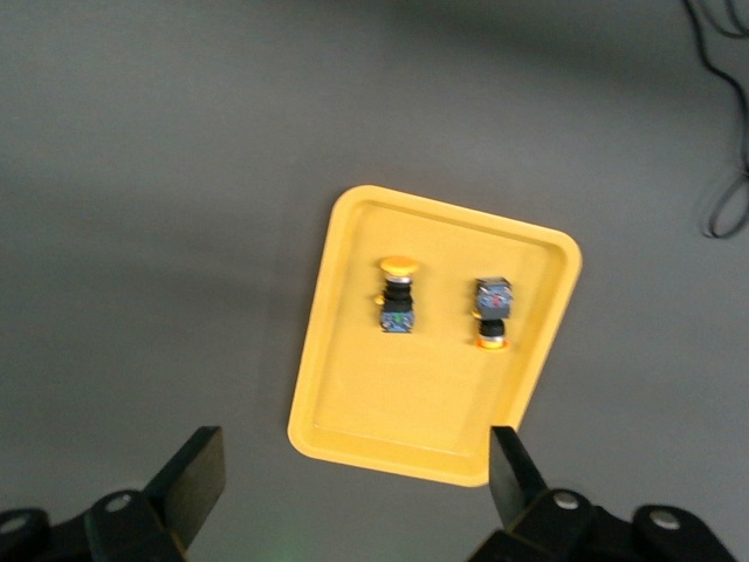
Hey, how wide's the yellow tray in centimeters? 26.7 cm.
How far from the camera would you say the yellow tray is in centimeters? 55.9 cm.
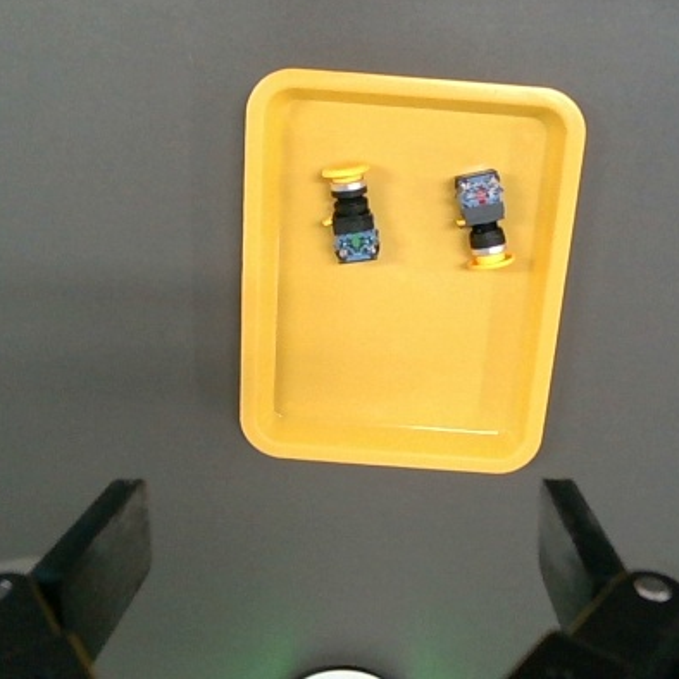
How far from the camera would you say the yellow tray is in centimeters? 59.8 cm.
